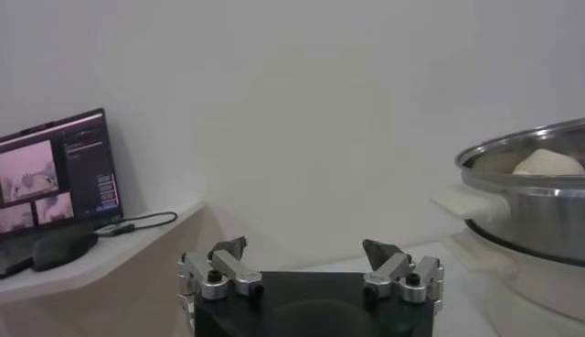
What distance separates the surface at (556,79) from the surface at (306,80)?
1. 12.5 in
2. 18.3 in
2
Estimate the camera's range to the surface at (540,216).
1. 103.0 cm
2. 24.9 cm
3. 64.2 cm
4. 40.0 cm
2
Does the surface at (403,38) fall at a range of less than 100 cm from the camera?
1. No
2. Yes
2
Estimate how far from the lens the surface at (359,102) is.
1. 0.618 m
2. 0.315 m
1
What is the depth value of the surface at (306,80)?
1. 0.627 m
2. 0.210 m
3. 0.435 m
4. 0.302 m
1
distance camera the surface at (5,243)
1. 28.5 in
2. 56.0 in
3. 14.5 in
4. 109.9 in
1
